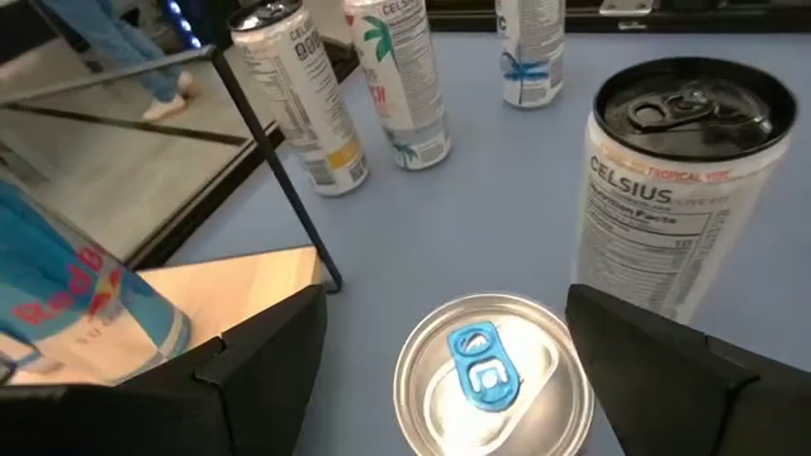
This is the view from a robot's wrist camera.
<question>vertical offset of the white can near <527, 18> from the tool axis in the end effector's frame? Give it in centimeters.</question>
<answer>Up: 11 centimeters</answer>
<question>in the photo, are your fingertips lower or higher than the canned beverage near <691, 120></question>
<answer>Lower</answer>
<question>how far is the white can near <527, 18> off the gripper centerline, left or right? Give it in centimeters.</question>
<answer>Right: 9 centimeters</answer>
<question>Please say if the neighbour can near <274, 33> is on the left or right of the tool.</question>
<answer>Left</answer>
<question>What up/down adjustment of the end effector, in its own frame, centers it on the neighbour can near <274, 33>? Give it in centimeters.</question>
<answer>Up: 9 centimeters</answer>
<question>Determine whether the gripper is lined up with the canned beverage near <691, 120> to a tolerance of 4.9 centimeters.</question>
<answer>Nope</answer>
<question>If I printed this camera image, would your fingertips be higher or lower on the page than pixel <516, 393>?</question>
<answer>Higher</answer>
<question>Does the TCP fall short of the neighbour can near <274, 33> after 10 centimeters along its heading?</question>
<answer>Yep</answer>
